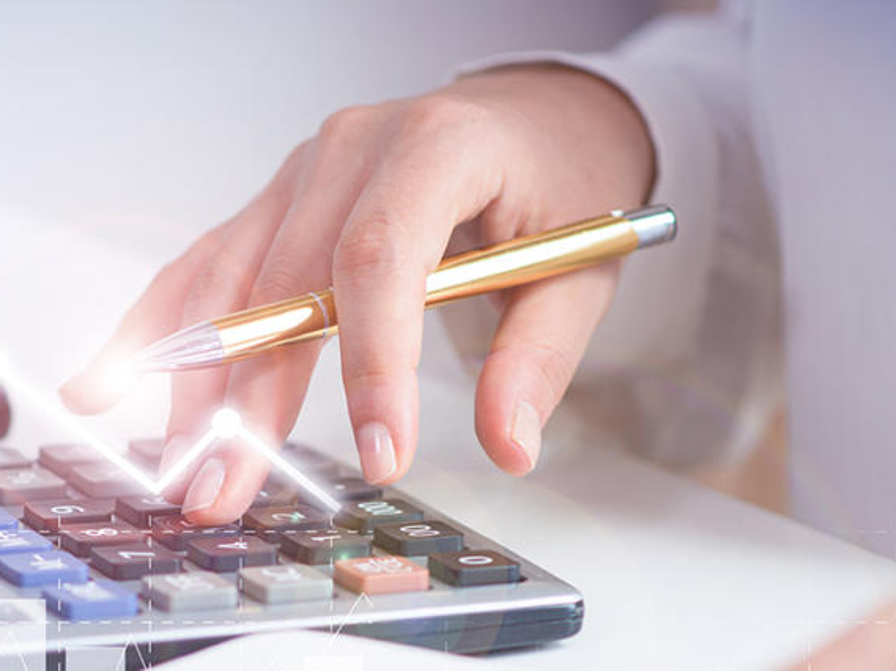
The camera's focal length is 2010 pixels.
Longest visible extent of the gold pen @ (x=441, y=289)? around 0.135m
Looking at this photo, what's the depth of the gold pen @ (x=441, y=289)? around 0.484m
